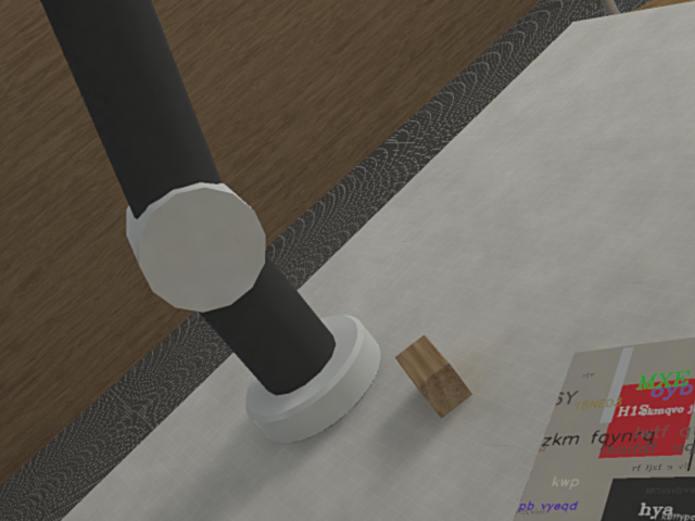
Does the spot at (x=694, y=424) or the spot at (x=639, y=301) sit farther from the camera?
spot at (x=639, y=301)
what depth is the spot at (x=78, y=79) at
(in inches) No need to be exact. Leave out the unit.
27
Not the pixel distance, the real one: how far is the spot at (x=539, y=306) from the block at (x=433, y=376) in inches? No need to be exact. Leave out the unit.
5
Give the 3D distance separating the spot at (x=648, y=355) and the spot at (x=639, y=301). (in inches) No need to be exact. Leave out the unit.
4
More than 10 inches between the camera and the block at (x=433, y=376)? Reply YES or NO.
YES.
From the camera, how far is the spot at (x=196, y=154) in inches? No need to be exact. Leave out the unit.
28
Estimate the camera's range to the spot at (x=641, y=511). (in inches) No need to be exact. Leave out the unit.
19
